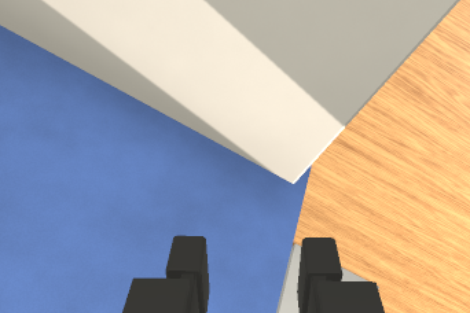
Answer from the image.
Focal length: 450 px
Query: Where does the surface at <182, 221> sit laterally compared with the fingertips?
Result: Left: 3.8 centimetres
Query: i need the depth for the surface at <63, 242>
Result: 20.9 centimetres
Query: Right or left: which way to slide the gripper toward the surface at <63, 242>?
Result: Left
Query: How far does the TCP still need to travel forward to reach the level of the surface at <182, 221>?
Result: 9.4 centimetres
